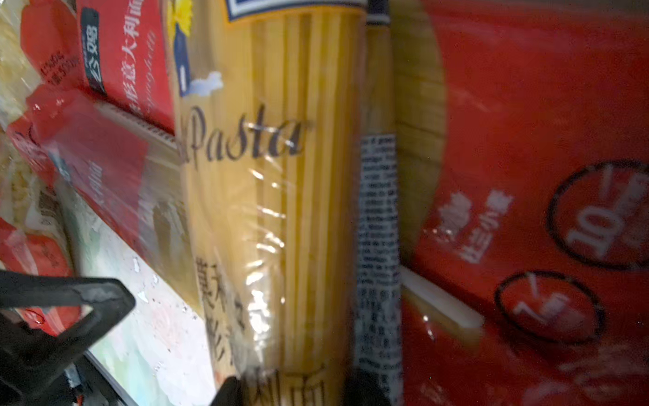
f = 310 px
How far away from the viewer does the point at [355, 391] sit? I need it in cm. 8.3
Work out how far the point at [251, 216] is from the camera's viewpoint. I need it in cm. 6.4
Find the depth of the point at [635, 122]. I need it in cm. 6.6
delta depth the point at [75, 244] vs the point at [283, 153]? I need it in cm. 23.8
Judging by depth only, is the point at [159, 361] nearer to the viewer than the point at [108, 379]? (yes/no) yes
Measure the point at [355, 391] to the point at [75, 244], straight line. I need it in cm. 34.3
